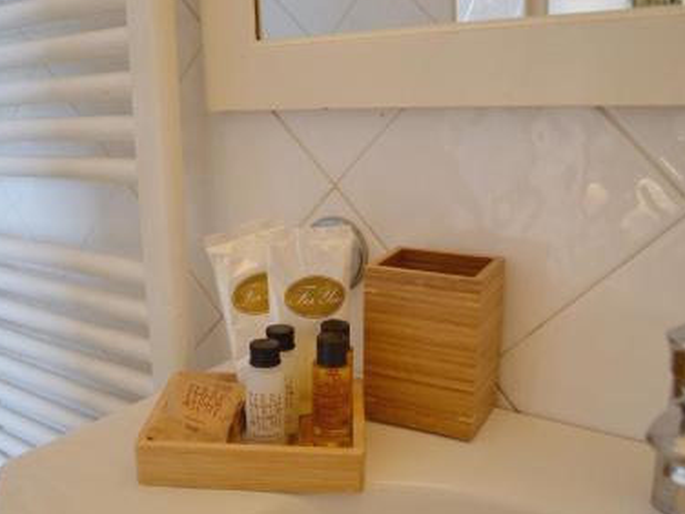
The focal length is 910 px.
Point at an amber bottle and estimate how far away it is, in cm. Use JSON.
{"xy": [332, 392], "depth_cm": 59.3}
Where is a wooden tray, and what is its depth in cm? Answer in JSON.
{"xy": [254, 462], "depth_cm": 57.5}
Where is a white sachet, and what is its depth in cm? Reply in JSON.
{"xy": [310, 290], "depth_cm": 62.4}
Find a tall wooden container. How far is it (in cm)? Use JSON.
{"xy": [432, 339], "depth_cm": 61.2}
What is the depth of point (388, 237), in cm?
69.5
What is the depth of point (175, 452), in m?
0.579
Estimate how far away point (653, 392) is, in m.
0.604
